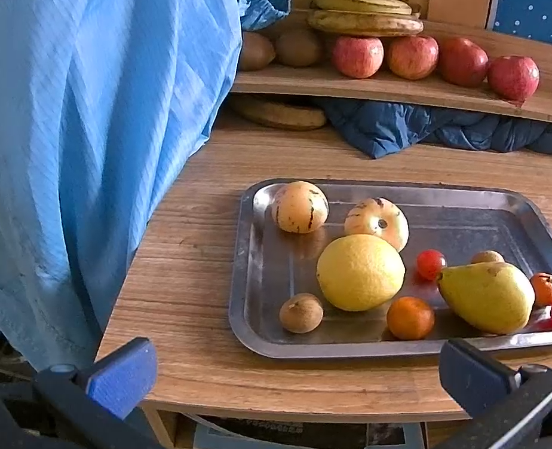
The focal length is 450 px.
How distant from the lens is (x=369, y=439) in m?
0.372

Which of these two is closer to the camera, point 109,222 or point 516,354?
point 516,354

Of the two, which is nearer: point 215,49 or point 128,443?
point 128,443

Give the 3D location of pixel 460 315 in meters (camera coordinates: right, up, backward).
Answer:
(0.136, -0.067, -0.301)

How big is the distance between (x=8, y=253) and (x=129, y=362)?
403 mm

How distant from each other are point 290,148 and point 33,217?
0.999 feet

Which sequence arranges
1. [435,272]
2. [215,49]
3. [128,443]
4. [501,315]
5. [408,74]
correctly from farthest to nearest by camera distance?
1. [408,74]
2. [215,49]
3. [435,272]
4. [501,315]
5. [128,443]

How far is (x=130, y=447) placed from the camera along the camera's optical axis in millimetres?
68

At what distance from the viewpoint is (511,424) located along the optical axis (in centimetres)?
7.1

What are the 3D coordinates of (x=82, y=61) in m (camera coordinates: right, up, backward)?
(-0.157, 0.131, -0.316)

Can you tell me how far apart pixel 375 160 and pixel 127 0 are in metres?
0.327

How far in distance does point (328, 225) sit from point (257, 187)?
7.9cm

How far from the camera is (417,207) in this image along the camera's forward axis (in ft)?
1.431

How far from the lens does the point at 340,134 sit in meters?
0.556

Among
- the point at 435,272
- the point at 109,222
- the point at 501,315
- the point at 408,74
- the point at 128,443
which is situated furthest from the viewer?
the point at 408,74

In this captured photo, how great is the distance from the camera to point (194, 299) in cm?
33.6

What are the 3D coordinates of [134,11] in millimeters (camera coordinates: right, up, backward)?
(-130, 193, -355)

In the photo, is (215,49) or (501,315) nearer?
(501,315)

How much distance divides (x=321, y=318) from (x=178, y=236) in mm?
159

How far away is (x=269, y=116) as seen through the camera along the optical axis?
1.821 feet

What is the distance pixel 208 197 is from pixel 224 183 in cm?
2.9

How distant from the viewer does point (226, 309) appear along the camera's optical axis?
0.328 meters

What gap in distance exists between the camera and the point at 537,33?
0.537 metres
